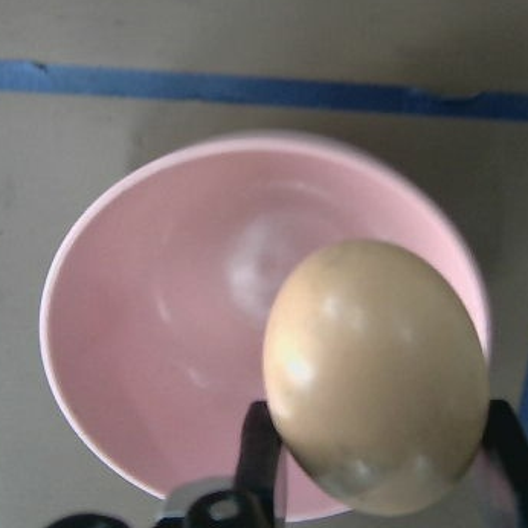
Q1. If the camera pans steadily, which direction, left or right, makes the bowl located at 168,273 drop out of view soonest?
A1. right

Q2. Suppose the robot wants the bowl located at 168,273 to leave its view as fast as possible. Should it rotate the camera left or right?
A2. right

